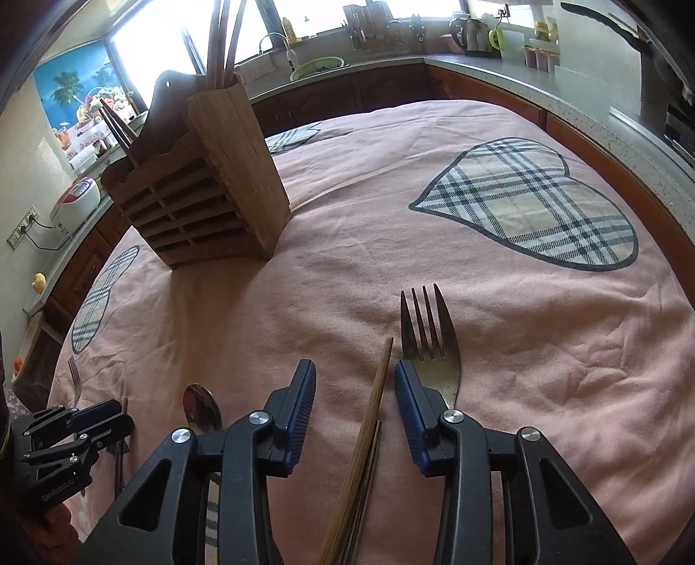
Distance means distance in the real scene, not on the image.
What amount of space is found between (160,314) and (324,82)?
1.24m

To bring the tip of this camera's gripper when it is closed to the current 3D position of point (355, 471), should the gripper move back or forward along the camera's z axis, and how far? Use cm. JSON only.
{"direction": "back", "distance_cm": 3.3}

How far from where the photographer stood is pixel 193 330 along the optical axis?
0.17m

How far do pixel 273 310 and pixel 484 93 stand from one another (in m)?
0.70

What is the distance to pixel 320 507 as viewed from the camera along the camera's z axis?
9.2 cm

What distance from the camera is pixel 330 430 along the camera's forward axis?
0.374 ft

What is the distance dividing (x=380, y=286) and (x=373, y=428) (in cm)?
8.1

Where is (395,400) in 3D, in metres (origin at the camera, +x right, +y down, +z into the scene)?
(0.020, 0.047, 0.115)

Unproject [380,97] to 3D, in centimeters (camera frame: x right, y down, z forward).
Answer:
(12.9, -93.4, 98.7)

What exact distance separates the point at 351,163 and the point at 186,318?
224mm

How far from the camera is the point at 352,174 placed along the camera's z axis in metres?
0.25

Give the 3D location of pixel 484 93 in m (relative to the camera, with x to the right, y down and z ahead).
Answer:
(0.330, -0.510, 0.460)

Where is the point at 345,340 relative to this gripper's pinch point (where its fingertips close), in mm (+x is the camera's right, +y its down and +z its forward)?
(-5, -14, 12)

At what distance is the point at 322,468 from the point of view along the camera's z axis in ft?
0.34

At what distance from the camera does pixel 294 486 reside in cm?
10.0

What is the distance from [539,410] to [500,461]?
0.157 ft

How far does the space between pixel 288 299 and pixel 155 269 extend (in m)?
0.21

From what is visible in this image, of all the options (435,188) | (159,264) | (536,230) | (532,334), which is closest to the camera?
(532,334)

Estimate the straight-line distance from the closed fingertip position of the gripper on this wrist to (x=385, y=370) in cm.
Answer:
1.5

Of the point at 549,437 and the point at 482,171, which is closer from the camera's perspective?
the point at 549,437

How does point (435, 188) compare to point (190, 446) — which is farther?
point (435, 188)

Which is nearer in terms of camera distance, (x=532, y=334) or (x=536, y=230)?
(x=532, y=334)

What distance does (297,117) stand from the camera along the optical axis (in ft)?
3.52

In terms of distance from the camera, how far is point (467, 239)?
16.2cm

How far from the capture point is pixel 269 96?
3.162ft

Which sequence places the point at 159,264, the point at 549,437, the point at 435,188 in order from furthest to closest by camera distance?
the point at 159,264
the point at 435,188
the point at 549,437

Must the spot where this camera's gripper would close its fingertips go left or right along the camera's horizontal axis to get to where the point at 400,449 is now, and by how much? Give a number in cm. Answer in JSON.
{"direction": "right", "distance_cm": 1.9}
